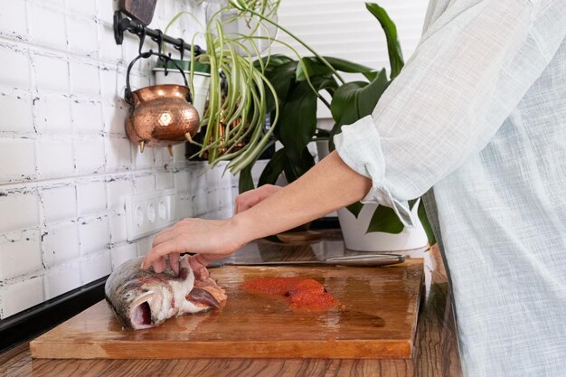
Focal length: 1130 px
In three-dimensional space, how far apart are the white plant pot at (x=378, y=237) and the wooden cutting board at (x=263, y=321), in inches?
28.0 inches
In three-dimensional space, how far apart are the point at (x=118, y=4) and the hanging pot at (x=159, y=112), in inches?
8.4 inches
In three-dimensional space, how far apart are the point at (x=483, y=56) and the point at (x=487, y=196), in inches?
8.2 inches
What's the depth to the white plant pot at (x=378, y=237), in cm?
231.5 centimeters
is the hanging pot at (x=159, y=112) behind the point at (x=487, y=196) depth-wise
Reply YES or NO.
YES
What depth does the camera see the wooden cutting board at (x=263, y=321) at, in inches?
64.8 inches
